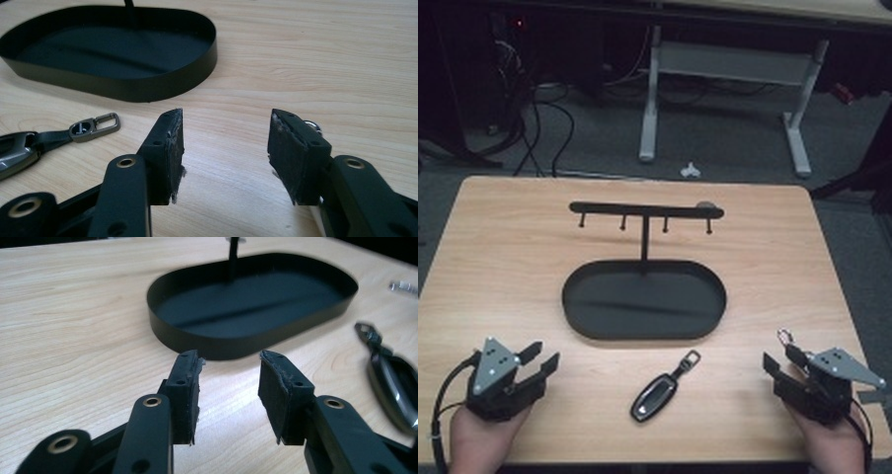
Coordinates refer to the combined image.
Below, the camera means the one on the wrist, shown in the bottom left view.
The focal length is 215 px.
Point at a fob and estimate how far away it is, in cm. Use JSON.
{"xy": [393, 380], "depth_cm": 17.8}
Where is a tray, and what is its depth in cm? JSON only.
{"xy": [246, 300], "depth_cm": 28.2}
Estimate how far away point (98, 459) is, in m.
0.06
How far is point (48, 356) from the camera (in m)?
0.20
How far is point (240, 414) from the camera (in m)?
0.17
